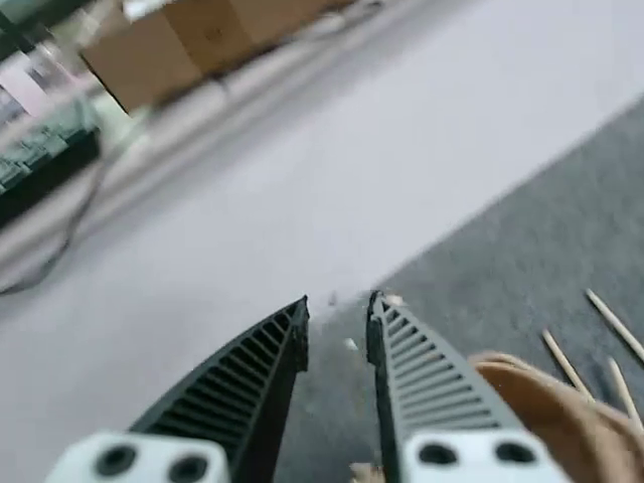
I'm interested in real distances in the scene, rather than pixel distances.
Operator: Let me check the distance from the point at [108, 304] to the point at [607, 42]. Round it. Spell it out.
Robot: fifty-two centimetres
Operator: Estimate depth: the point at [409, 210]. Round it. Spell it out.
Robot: forty-six centimetres
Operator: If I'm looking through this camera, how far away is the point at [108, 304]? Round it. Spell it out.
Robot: thirty-seven centimetres
